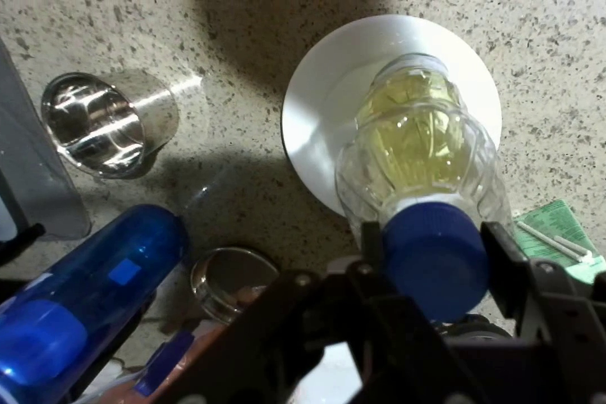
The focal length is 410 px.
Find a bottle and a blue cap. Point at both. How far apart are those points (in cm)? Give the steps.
Bottle: at (60, 320), depth ≈ 37.0 cm
Blue cap: at (434, 251), depth ≈ 14.7 cm
Offset in the image plane ≈ 30.5 cm
Depth offset = 37.0 - 14.7 = 22.3 cm
Straight-line distance = sqrt(offset in the image plane^2 + depth offset^2) = sqrt(30.5^2 + 22.3^2) = 37.8 cm
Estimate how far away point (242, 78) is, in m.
0.438
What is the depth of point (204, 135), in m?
0.474
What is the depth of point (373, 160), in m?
0.203
